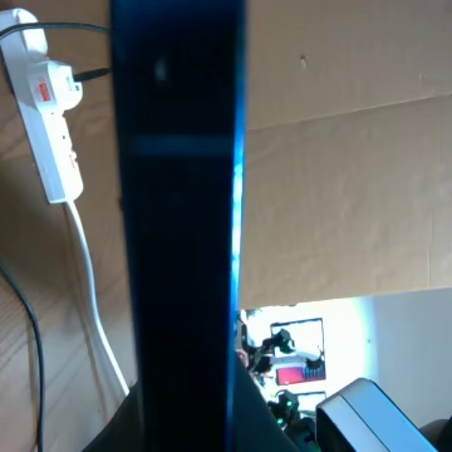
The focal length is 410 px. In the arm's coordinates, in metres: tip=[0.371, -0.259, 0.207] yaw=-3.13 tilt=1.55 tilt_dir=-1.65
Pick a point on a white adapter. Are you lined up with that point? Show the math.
White adapter: pixel (49, 93)
Spot straight below the gripper: left of the picture
Gap right in the picture ≈ -0.014 m, after correcting for the viewing angle (in raw pixels, the point is right of the landing spot)
Gap up in the picture ≈ 0.361 m
Picture right, in the arm's axes = (cos(yaw), sin(yaw)) = (cos(-3.13), sin(-3.13)) = (-1.000, -0.012)
Picture up, in the arm's axes = (-sin(yaw), cos(yaw)) = (0.012, -1.000)
Move = gap right × picture right + gap up × picture up = -0.014 × (-1.000, -0.012) + 0.361 × (0.012, -1.000) = (0.018, -0.361) m
Target = tip + move = (0.371, -0.259) + (0.018, -0.361) = (0.389, -0.620) m
Length of the move = √(0.018² + (-0.361)²) = 0.361 m
Lined up (within 0.02 m)? 0.361 ≥ 0.02, so no
